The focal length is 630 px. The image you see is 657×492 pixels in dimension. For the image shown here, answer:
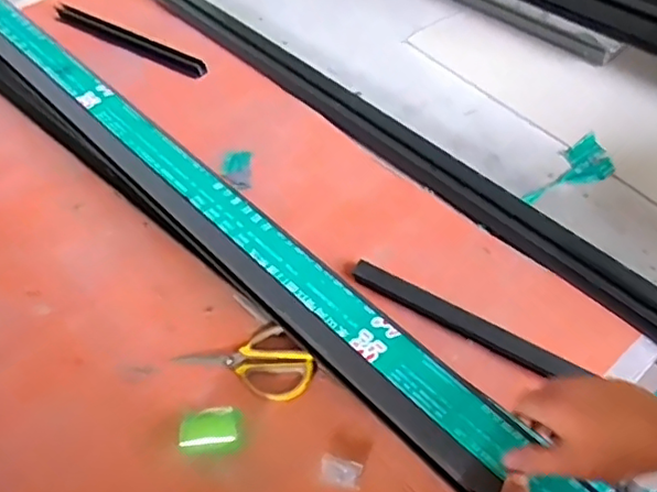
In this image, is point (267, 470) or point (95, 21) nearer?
point (267, 470)

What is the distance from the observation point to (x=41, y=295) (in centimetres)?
85.8

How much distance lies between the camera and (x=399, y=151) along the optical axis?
94.8 cm

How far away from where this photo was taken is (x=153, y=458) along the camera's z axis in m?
0.69

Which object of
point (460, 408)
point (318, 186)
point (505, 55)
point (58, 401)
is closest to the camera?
point (460, 408)

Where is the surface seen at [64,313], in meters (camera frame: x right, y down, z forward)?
(-0.324, 0.087, 0.831)

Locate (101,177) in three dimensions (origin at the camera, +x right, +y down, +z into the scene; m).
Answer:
(-0.327, -0.098, 0.987)

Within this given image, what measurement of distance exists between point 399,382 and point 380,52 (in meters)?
0.82

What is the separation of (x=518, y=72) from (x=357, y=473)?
758 mm

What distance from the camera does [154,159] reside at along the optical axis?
819 mm

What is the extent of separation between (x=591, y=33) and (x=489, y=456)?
82.2 cm

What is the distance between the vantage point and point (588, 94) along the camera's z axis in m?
1.01

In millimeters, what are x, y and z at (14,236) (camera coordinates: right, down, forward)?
(-429, -10, 941)

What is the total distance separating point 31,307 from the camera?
2.772ft

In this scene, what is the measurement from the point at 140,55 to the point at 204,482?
829mm

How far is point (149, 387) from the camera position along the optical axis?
747mm

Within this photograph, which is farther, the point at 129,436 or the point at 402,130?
the point at 402,130

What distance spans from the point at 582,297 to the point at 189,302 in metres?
0.49

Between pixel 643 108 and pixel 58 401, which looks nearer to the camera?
pixel 58 401

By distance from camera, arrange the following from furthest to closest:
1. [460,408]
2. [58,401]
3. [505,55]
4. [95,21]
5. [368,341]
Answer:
[95,21]
[505,55]
[58,401]
[368,341]
[460,408]

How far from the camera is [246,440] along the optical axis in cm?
69.0

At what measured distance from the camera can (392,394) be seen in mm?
561

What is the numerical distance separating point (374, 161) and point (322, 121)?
0.12 metres
